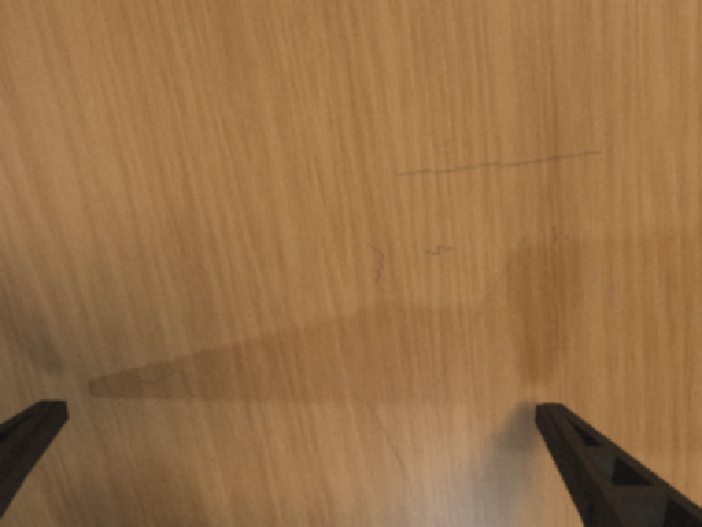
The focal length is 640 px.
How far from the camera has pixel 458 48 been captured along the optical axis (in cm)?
13.3

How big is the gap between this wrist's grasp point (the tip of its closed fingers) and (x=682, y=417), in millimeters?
94

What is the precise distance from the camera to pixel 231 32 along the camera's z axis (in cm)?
13.2

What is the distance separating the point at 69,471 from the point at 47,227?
0.065 meters

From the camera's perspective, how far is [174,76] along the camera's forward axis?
0.443ft

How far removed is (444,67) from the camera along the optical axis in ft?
0.441

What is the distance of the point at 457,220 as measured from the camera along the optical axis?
0.474ft

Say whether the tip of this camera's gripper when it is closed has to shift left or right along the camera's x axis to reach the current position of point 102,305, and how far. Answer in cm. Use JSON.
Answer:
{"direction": "left", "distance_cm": 4.7}

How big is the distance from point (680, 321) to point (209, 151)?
0.379ft

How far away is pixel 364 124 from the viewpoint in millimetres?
138

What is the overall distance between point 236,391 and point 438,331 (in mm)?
51

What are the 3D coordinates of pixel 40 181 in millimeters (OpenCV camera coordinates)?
(-69, -18, 142)

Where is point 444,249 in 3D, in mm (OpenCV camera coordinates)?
(21, -3, 146)

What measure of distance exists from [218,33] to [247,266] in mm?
51

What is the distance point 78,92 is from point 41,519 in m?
0.112

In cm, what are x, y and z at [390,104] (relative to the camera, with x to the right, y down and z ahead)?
(0.8, -3.4, 13.7)

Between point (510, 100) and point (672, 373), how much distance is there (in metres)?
0.078

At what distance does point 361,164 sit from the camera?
5.53 inches

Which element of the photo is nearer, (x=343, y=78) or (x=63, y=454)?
(x=343, y=78)

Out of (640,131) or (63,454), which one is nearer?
(640,131)

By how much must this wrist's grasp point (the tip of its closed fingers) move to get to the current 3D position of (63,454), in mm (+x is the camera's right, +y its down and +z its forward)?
(-62, 14, 13)

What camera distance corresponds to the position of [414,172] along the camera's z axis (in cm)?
14.1

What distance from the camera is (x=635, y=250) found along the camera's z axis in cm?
14.6
